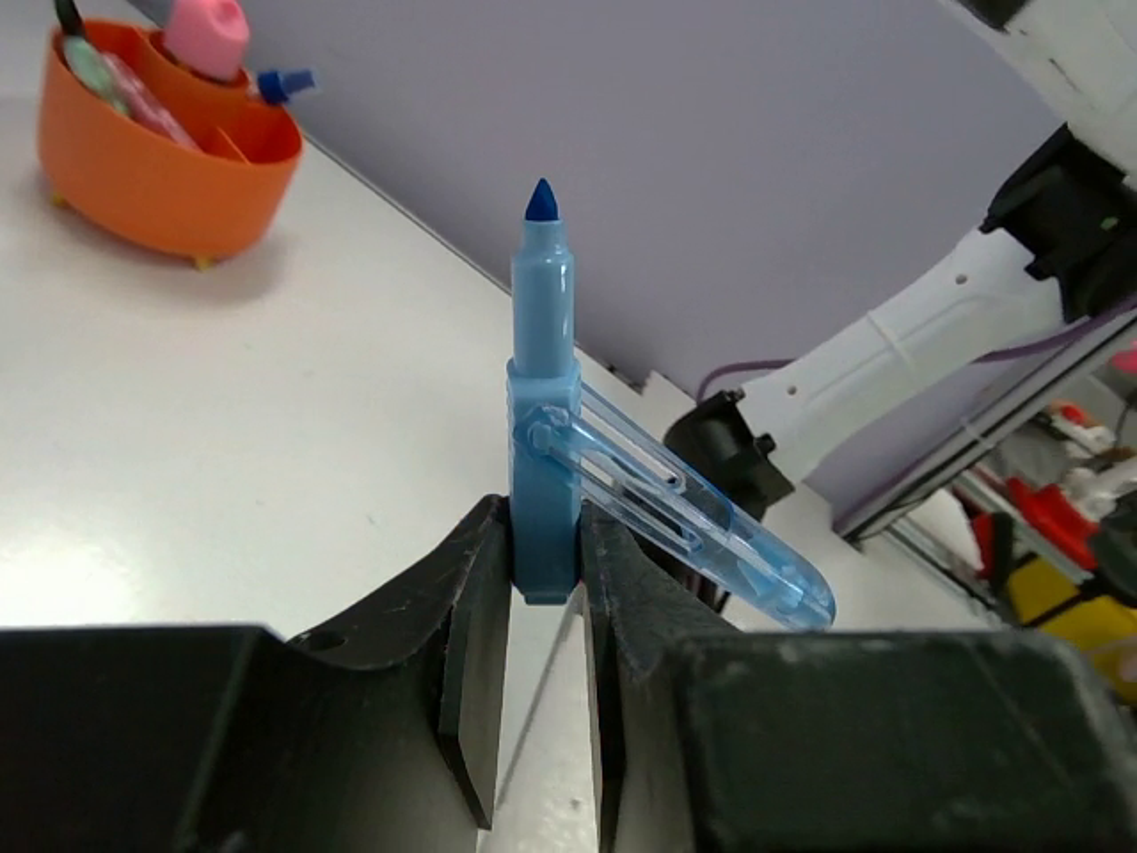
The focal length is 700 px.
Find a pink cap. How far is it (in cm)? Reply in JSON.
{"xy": [206, 31], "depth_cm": 41.0}
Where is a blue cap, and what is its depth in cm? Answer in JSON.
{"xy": [278, 87], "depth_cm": 48.5}
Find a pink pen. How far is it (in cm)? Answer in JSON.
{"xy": [144, 107], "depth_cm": 40.9}
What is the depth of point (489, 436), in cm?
55.5
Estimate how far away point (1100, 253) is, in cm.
37.6
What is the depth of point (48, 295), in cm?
39.7
